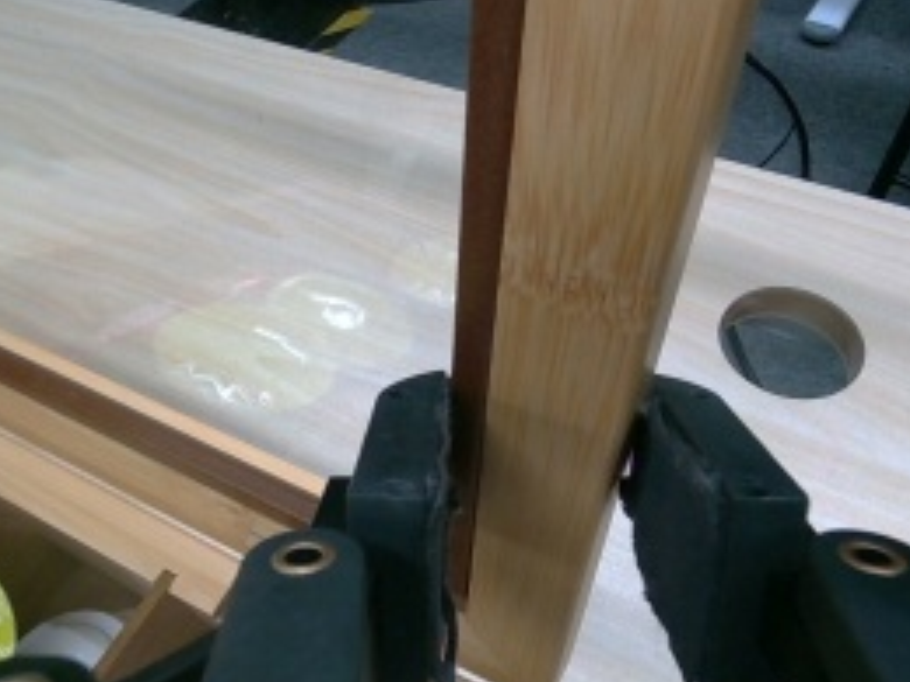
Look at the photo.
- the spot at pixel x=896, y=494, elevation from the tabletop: 0 centimeters
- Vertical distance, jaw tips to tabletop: 12 centimeters
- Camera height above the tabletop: 22 centimeters
